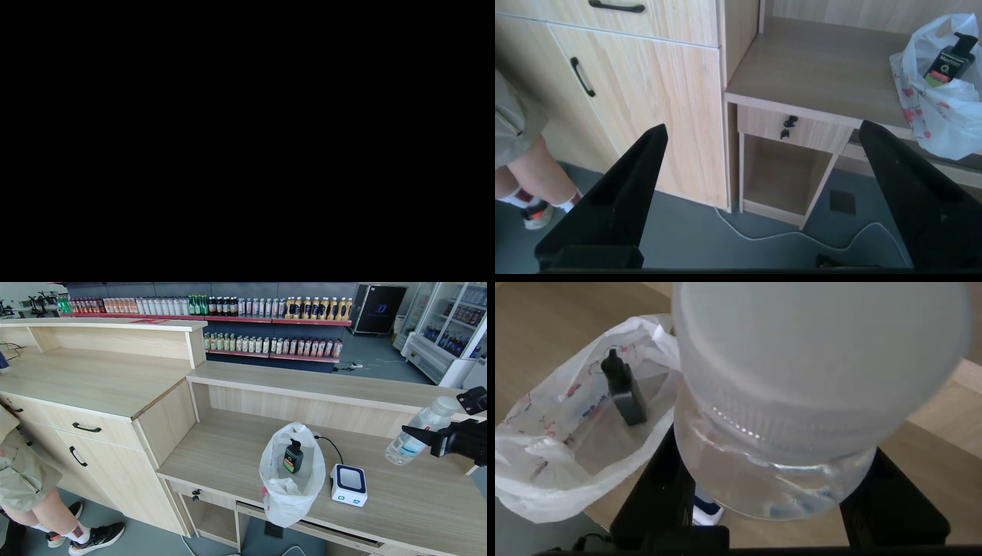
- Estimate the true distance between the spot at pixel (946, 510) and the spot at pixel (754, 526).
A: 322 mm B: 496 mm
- A
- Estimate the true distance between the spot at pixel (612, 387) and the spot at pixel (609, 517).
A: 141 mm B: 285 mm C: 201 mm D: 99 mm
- C
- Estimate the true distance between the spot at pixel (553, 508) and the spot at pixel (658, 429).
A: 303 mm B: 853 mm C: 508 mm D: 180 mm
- D
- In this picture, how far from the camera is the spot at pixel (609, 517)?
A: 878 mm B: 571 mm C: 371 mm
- C
